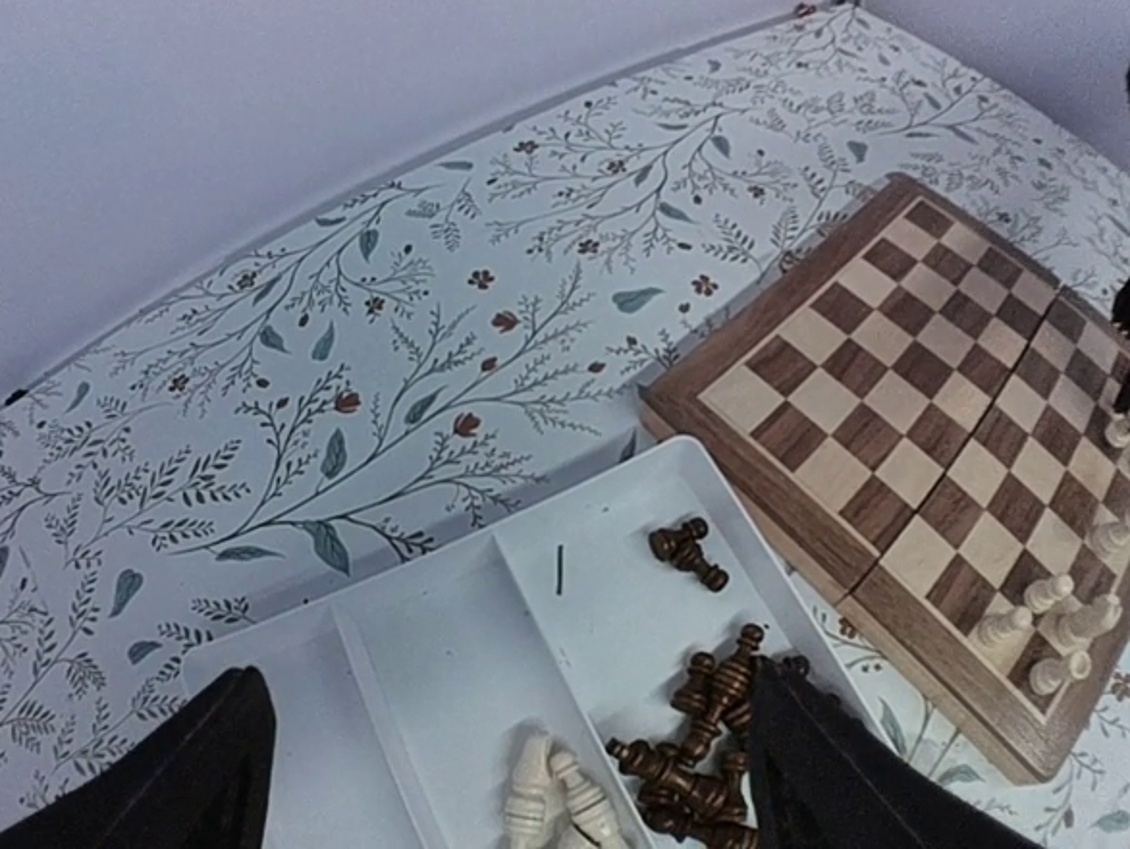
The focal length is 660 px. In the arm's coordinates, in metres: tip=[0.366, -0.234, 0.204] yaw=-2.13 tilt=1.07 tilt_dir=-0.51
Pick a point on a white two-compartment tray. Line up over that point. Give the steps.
White two-compartment tray: pixel (411, 680)
Spot straight below the gripper: (554, 760)
Error right in the image ≈ -0.065 m
Error up in the image ≈ 0.038 m
Image right, in the arm's axes = (cos(yaw), sin(yaw)) = (cos(-2.13), sin(-2.13)) = (-0.531, -0.848)
Image up, in the arm's axes = (-sin(yaw), cos(yaw)) = (0.848, -0.531)
Move = error right × image right + error up × image up = -0.065 × (-0.531, -0.848) + 0.038 × (0.848, -0.531) = (0.067, 0.035) m
Target = tip + move = (0.366, -0.234) + (0.067, 0.035) = (0.433, -0.199) m
Length of the move = √(0.067² + 0.035²) = 0.076 m
Lined up to begin with (within 0.02 m)? 0.076 ≥ 0.02, so no
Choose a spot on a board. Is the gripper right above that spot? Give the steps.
Board: pixel (905, 404)
Spot straight below the gripper: (554, 760)
Error right in the image ≈ 0.192 m
Error up in the image ≈ 0.153 m
Image right, in the arm's axes = (cos(yaw), sin(yaw)) = (cos(-2.13), sin(-2.13)) = (-0.531, -0.848)
Image up, in the arm's axes = (-sin(yaw), cos(yaw)) = (0.848, -0.531)
Move = error right × image right + error up × image up = 0.192 × (-0.531, -0.848) + 0.153 × (0.848, -0.531) = (0.028, -0.244) m
Target = tip + move = (0.366, -0.234) + (0.028, -0.244) = (0.394, -0.478) m
Length of the move = √(0.028² + (-0.244)²) = 0.246 m
Lined up (within 0.02 m)? 0.246 ≥ 0.02, so no
